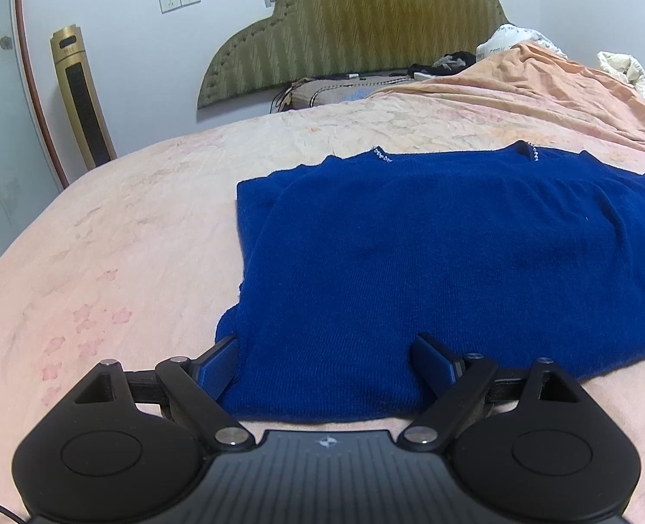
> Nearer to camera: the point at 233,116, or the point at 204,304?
Should be the point at 204,304.
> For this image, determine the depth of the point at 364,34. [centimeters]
I'd say 119.7 cm.
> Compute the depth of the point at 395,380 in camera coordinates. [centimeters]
The depth is 13.2 cm.
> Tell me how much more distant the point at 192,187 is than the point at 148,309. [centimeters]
By about 15.8 cm.
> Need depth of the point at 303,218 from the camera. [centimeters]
It's 21.7 cm away.
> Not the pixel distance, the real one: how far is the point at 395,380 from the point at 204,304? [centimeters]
About 12.6 cm, straight-line.
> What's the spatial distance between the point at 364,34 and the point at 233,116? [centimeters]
approx 71.2 cm
